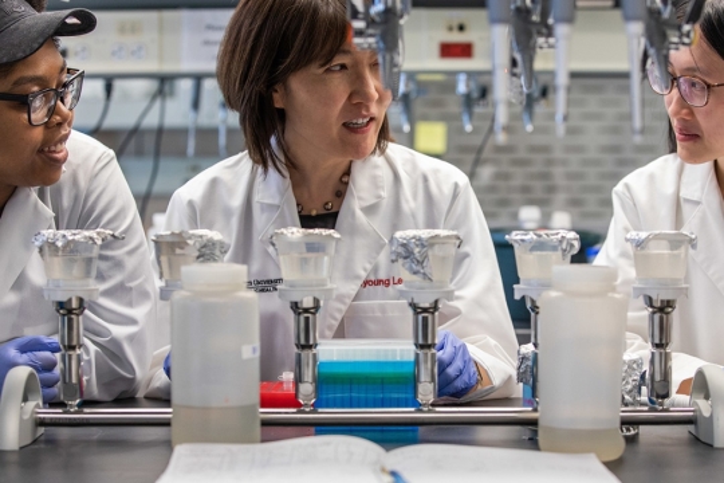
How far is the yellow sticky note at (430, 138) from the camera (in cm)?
419.9
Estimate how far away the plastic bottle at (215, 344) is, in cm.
118.5
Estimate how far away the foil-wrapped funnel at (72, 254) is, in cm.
128.4
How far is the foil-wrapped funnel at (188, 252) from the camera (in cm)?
130.5
